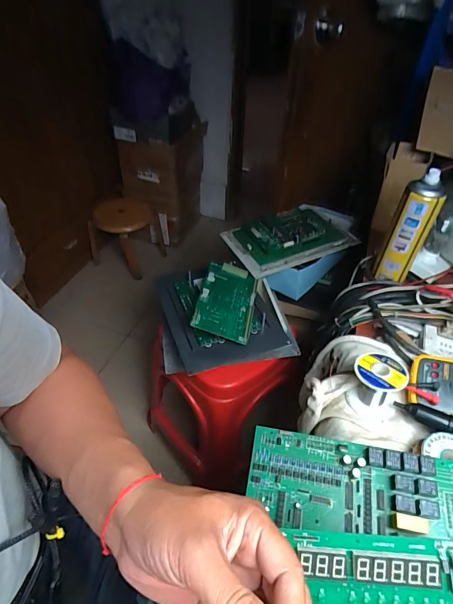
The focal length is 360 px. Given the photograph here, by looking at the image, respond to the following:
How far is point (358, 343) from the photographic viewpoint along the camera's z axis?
0.576 meters

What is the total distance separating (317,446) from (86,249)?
1511 millimetres

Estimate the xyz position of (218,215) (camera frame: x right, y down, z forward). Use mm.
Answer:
(-47, -487, 2016)

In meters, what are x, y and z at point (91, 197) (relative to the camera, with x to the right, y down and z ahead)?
(-0.555, -0.432, 1.479)

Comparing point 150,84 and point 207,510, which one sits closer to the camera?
point 207,510

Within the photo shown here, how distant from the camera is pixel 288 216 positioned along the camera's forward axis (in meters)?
0.961

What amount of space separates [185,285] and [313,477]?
553 mm

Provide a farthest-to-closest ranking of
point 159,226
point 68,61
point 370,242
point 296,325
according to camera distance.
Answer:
point 159,226 → point 68,61 → point 296,325 → point 370,242

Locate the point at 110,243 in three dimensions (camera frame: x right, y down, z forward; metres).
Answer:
(-0.555, -0.281, 1.715)

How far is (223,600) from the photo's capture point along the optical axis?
0.624ft

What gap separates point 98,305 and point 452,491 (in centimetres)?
151.4

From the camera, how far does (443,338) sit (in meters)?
0.575

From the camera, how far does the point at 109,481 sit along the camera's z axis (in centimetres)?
26.2

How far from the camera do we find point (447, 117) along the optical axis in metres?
0.766

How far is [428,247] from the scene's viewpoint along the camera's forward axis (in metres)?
0.706

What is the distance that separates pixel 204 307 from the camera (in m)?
0.736

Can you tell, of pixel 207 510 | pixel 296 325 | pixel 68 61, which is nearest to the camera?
pixel 207 510

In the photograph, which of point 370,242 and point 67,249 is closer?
point 370,242

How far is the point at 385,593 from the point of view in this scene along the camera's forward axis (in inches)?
11.08

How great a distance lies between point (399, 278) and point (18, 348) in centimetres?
63.5

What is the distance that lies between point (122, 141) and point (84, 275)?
63.2 cm

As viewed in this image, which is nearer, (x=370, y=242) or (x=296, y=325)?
(x=370, y=242)
